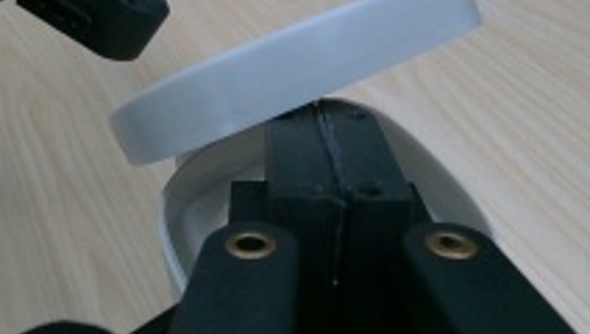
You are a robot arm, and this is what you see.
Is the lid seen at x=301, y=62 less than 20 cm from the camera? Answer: yes
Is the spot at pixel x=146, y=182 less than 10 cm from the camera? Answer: no
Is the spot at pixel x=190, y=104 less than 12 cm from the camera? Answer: yes
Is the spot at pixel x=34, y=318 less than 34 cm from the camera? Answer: yes
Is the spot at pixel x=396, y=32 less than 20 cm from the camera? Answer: yes
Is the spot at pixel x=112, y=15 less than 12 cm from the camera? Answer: no
